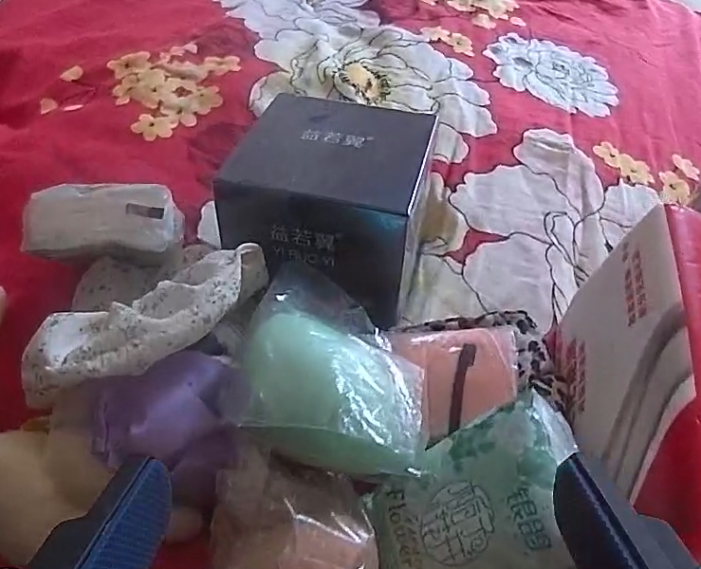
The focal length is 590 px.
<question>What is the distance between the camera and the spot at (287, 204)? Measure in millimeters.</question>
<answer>~210 mm</answer>
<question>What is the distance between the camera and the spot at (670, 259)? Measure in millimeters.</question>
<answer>~172 mm</answer>
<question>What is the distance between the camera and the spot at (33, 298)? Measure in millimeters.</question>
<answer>~238 mm</answer>
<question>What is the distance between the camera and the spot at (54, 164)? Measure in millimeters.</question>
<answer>~282 mm</answer>
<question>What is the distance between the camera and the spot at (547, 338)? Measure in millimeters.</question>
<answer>~248 mm</answer>
